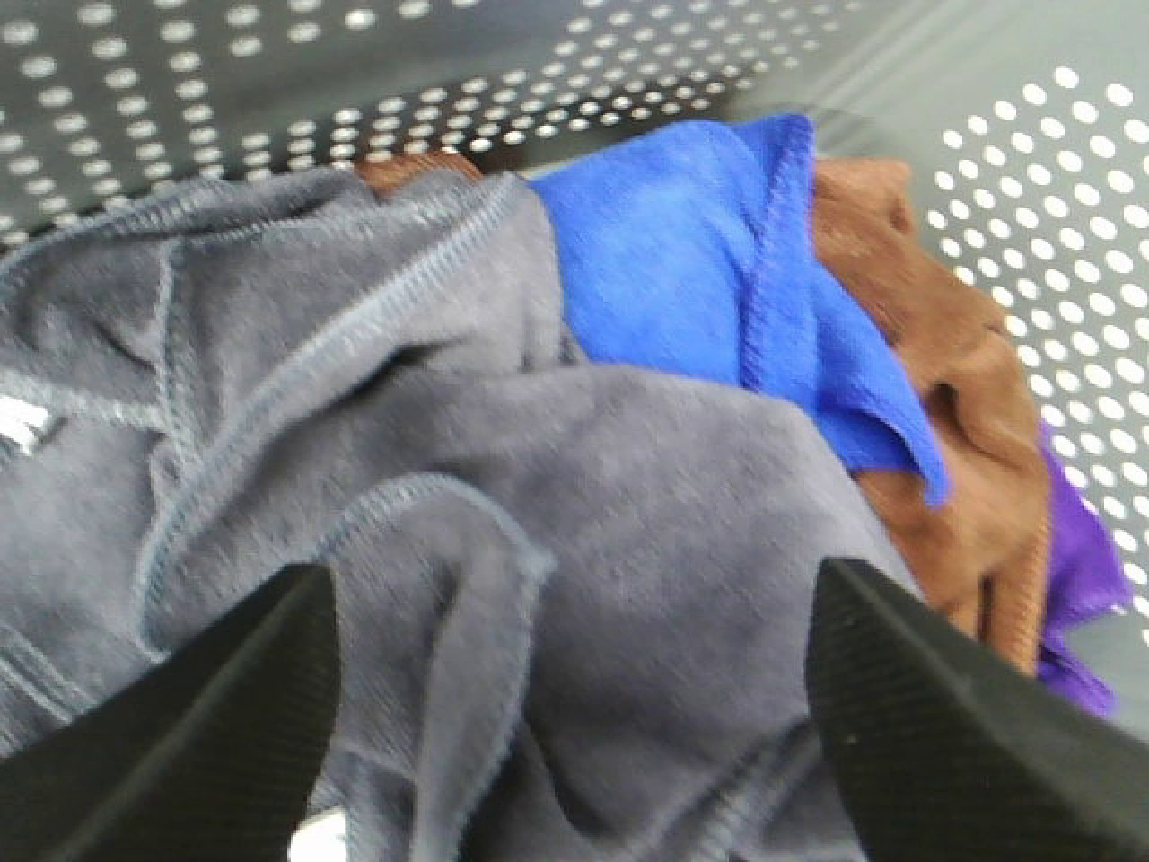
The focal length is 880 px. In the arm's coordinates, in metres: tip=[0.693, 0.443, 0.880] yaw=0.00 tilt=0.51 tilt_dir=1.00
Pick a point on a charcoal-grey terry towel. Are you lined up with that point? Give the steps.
Charcoal-grey terry towel: at (297, 367)
Where the gripper would land: (537, 603)
Error right in the image ≈ -0.036 m
Error up in the image ≈ 0.038 m
Image right, in the arm's axes = (cos(yaw), sin(yaw)) = (cos(0.00), sin(0.00)) = (1.000, 0.000)
Image up, in the arm's axes = (-sin(yaw), cos(yaw)) = (0.000, 1.000)
Move = error right * image right + error up * image up = -0.036 * (1.000, 0.000) + 0.038 * (0.000, 1.000) = (-0.036, 0.038) m
Goal = tip + move = (0.693, 0.443) + (-0.036, 0.038) = (0.657, 0.481) m
Length of the move = sqrt((-0.036)^2 + 0.038^2) = 0.052 m
Lined up (within 0.02 m)? 0.052 >= 0.02, so no
